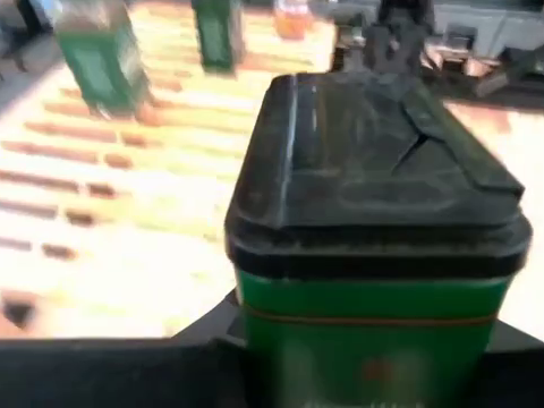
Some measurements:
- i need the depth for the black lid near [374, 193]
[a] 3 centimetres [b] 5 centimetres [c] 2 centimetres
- [b] 5 centimetres
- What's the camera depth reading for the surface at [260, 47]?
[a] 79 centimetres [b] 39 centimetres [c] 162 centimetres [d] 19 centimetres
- [b] 39 centimetres
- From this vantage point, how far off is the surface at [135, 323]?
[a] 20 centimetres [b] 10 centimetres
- [a] 20 centimetres
